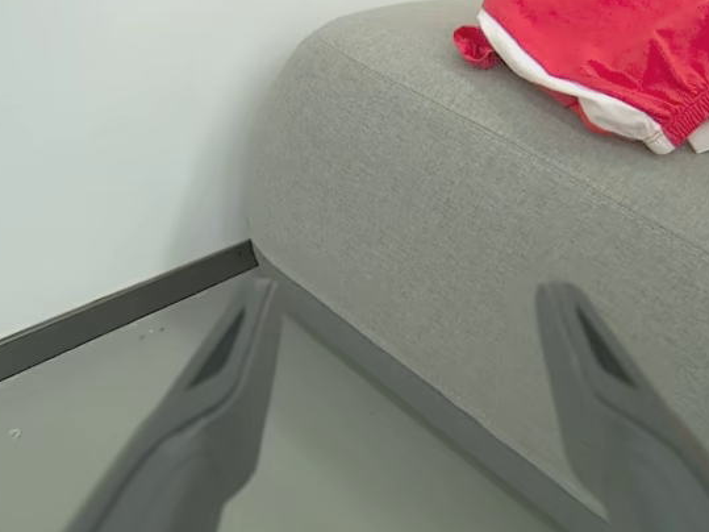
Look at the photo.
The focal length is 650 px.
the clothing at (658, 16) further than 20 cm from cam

Yes

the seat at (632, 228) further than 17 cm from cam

Yes

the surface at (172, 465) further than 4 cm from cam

Yes

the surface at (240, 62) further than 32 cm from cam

Yes

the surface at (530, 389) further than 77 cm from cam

No

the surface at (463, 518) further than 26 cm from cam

Yes

